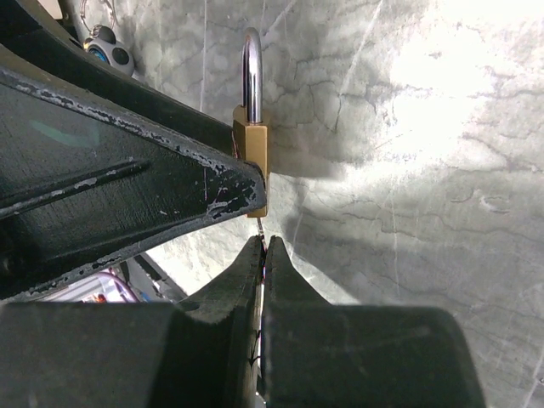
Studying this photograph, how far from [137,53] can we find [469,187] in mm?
194

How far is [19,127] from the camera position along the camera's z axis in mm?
83

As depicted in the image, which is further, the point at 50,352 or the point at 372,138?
the point at 372,138

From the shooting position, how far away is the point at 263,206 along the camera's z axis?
105mm

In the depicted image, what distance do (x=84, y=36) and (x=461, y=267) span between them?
0.965 ft

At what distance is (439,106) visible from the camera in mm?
83

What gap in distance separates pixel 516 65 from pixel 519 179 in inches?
0.98

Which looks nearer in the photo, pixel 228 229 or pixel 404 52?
pixel 404 52

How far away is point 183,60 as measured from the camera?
0.535 feet

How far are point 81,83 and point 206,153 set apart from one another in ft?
0.199

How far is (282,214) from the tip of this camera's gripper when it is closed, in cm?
1.5

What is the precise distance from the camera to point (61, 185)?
8.9 centimetres

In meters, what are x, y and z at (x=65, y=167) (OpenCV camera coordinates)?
(-0.058, -0.009, 0.090)

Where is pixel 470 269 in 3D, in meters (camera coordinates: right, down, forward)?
(0.054, 0.019, 0.093)

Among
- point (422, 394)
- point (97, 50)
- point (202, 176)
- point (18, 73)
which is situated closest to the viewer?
point (422, 394)

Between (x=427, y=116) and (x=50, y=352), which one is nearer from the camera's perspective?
(x=50, y=352)

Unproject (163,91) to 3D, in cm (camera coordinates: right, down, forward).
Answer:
(-6.6, -6.3, 19.0)

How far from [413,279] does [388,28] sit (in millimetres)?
75

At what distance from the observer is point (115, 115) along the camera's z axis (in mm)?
85

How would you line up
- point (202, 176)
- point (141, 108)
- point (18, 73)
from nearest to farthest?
1. point (18, 73)
2. point (202, 176)
3. point (141, 108)

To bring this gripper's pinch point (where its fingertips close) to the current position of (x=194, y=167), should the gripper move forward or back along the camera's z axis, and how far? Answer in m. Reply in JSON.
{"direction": "back", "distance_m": 0.052}

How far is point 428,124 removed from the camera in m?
0.086

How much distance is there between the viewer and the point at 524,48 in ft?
0.218

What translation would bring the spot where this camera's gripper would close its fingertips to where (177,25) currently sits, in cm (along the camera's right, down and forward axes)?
(-4.2, -10.1, 0.6)

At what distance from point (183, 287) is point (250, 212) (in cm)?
22.9

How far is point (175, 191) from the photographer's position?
0.325 ft

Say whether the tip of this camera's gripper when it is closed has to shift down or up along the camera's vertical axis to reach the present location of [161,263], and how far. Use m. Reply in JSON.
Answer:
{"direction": "down", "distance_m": 0.043}
